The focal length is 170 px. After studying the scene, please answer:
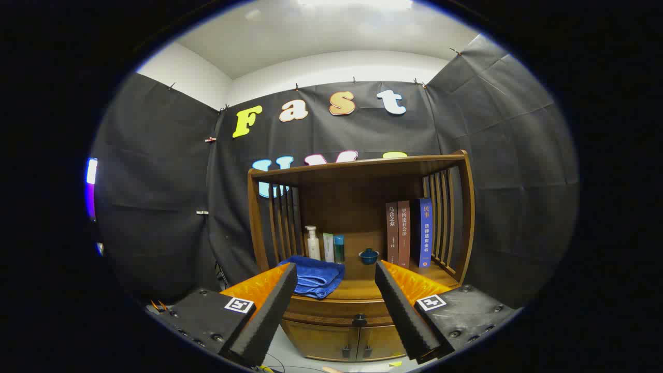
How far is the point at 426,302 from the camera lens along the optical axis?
6.0 cm

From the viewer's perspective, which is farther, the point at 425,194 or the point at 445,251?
the point at 425,194

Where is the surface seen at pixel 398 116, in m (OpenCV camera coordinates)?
(0.528, -0.736, 1.216)

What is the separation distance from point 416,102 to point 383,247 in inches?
57.40

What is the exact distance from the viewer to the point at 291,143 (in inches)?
48.09

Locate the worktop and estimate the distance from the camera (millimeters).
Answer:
(363, 289), 394 millimeters

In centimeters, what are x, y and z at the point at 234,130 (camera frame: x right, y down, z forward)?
(-90.6, -64.3, 122.6)

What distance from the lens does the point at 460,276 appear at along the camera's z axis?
0.30m

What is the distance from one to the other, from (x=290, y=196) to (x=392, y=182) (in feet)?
1.41

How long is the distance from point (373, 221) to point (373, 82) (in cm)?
157.9

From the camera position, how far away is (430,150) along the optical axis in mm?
1122

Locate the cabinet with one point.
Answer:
[358,331]

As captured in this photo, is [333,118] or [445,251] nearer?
[445,251]

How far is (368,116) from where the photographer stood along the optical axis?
123.9cm

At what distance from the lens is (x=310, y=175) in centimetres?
47.5

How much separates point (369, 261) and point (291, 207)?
0.38 m

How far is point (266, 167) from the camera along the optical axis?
3.866ft

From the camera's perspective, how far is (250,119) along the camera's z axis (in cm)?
125.8

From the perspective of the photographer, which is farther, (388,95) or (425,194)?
(388,95)
